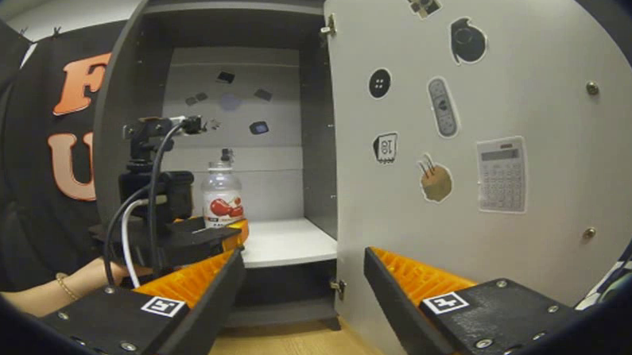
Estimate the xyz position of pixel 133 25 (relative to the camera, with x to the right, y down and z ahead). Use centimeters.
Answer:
(-32.2, -29.9, 27.9)

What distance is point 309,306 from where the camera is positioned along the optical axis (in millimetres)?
539

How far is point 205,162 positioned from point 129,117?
295 millimetres

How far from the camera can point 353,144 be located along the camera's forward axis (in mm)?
356

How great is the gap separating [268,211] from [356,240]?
39.9cm

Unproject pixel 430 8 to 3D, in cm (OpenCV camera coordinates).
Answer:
(11.1, -17.3, 16.6)

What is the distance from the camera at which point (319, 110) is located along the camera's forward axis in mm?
534

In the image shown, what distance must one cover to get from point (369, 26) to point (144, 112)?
1.580ft

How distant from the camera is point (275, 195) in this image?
0.713 m

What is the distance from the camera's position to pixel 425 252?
224mm

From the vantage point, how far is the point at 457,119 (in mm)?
176

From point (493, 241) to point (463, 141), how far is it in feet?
0.298

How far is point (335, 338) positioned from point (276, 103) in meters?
0.740

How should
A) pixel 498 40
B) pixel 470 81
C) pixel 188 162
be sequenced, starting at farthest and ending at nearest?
1. pixel 188 162
2. pixel 470 81
3. pixel 498 40

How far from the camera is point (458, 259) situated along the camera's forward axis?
183 mm

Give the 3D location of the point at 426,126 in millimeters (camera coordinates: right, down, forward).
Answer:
(102, -51, 213)

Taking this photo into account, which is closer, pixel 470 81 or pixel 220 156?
pixel 470 81

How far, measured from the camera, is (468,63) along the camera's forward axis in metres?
0.151

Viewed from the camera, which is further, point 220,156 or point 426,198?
point 220,156

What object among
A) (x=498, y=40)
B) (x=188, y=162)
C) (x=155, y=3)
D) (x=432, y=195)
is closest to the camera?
(x=498, y=40)

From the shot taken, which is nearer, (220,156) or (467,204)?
(467,204)

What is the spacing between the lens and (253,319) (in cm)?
47.5

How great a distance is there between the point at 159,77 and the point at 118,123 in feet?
0.922
